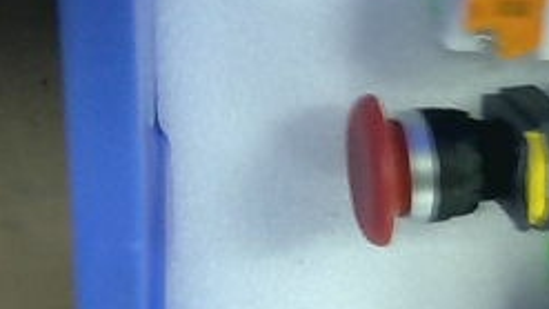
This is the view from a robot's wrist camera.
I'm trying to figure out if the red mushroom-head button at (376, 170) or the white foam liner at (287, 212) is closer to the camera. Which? The red mushroom-head button
